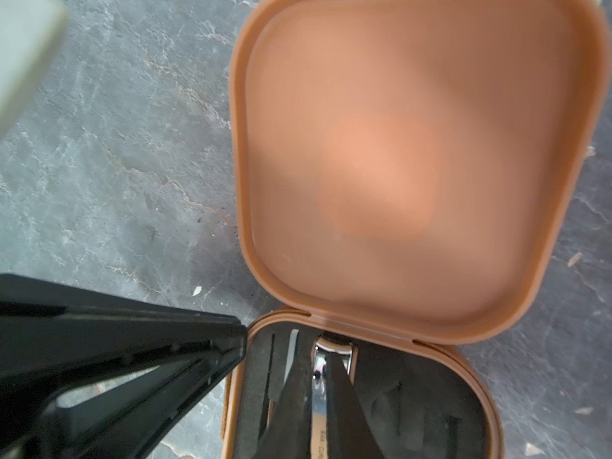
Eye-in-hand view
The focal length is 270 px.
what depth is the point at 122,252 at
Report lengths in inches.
Approx. 6.8 inches.
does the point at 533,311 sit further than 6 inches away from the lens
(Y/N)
N.
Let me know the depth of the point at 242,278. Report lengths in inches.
Approx. 5.8 inches.
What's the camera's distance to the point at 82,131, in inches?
Approx. 7.5 inches.
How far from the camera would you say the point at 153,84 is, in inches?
Approx. 6.7 inches.
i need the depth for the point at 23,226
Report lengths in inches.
Approx. 8.0 inches.
